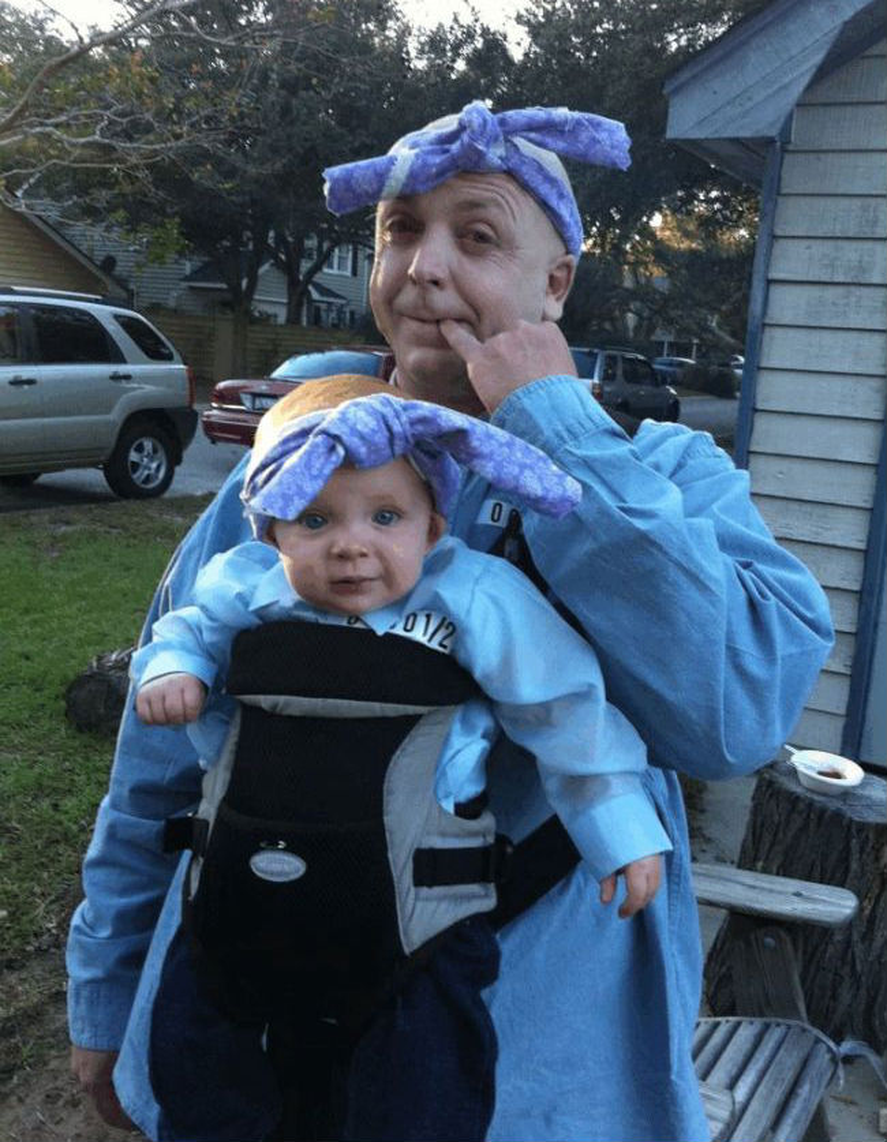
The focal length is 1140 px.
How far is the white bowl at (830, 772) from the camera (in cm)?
346.5
